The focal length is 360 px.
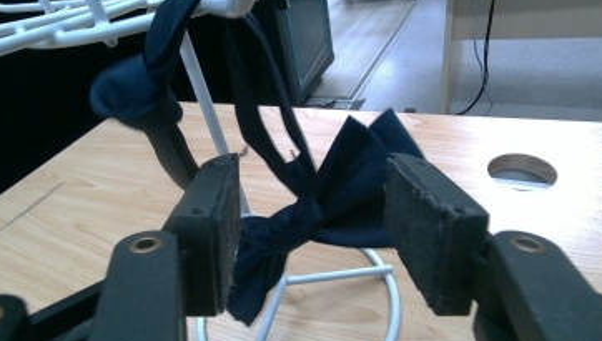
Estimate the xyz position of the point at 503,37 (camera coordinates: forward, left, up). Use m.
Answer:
(1.230, -0.678, 0.448)

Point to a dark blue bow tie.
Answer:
(325, 190)

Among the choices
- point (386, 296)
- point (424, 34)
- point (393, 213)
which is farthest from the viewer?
point (424, 34)

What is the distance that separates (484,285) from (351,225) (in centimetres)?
6.4

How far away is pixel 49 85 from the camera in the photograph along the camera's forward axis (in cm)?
91.9

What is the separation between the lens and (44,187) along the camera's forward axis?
422 millimetres

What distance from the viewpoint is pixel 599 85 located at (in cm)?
145.6

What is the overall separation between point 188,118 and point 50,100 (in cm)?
68.5

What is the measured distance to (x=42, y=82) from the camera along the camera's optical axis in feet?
2.96

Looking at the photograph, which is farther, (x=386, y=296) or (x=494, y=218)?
(x=494, y=218)

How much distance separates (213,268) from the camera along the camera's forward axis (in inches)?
2.84

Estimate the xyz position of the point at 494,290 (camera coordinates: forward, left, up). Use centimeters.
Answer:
(6.7, -3.5, -2.2)

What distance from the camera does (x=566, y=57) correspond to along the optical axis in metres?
1.68

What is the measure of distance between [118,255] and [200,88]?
10.2 cm

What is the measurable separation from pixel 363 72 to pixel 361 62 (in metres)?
0.14

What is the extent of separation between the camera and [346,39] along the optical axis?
7.937ft

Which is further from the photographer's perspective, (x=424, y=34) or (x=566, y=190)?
(x=424, y=34)

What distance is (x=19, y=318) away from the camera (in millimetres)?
51
